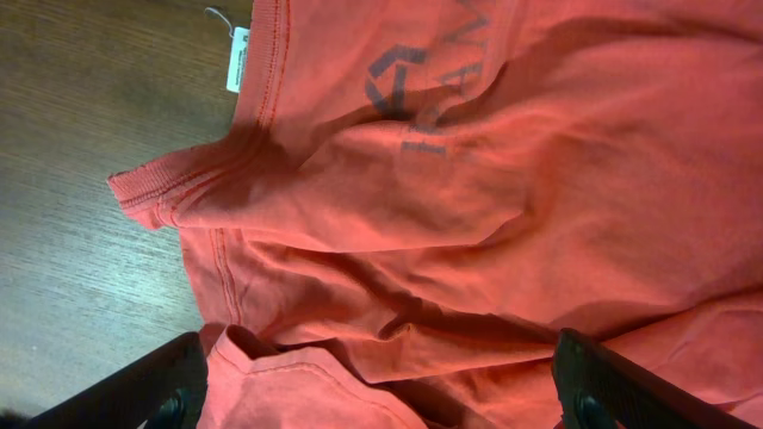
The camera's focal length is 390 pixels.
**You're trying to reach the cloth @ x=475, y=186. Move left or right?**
right

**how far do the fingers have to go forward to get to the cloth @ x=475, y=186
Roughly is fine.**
115 mm

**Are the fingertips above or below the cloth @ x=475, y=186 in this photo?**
below

